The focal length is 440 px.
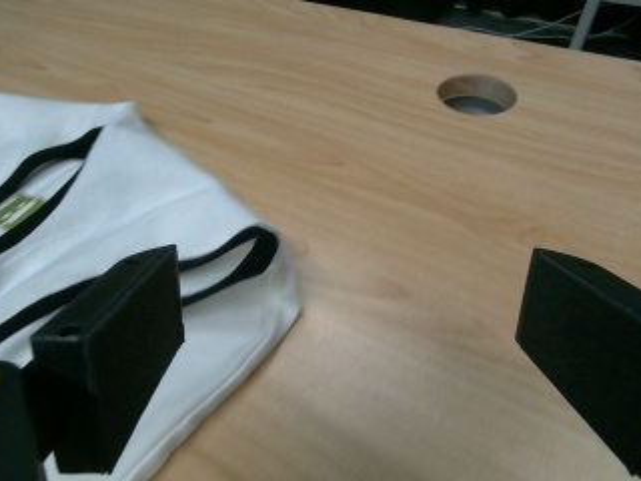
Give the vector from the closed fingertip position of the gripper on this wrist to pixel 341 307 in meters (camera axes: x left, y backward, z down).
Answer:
(-0.003, -0.073, 0.022)

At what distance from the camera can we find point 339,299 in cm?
18.9

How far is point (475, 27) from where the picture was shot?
181.7 centimetres

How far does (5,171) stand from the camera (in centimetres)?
25.1

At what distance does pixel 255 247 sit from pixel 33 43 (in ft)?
1.199

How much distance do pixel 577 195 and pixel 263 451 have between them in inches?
7.51

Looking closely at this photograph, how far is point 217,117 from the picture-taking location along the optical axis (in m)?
0.287

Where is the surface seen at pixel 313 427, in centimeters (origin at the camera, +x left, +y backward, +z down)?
(0.2, -15.4, 6.6)

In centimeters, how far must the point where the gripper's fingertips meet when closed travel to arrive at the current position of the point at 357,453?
7.5

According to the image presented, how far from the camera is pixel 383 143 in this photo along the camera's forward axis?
25.8 cm

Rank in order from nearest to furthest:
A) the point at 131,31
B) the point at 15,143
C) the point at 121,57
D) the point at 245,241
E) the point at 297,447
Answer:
the point at 297,447 → the point at 245,241 → the point at 15,143 → the point at 121,57 → the point at 131,31

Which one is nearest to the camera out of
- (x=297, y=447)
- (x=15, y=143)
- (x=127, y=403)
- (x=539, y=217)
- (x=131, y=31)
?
(x=127, y=403)

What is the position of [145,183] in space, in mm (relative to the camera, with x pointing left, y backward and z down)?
(95, -234, -31)

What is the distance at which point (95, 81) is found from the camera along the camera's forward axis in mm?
330

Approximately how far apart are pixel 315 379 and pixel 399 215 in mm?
94

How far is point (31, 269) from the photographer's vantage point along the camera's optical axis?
0.205m

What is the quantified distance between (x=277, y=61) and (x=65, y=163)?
0.169 metres

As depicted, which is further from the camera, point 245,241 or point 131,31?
point 131,31

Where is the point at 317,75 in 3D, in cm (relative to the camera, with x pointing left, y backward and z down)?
(0.2, -31.5, -12.0)

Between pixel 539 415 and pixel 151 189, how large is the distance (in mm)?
206

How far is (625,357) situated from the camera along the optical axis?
0.071m

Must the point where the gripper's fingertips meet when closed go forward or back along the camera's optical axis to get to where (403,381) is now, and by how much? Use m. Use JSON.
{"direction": "forward", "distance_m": 0.051}

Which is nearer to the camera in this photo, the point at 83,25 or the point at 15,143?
the point at 15,143

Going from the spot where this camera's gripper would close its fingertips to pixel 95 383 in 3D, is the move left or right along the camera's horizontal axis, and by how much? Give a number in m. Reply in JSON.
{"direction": "left", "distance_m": 0.040}

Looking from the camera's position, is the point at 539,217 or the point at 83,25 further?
the point at 83,25

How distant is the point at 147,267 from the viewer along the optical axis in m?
0.083

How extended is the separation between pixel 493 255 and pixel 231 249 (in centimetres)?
11.8
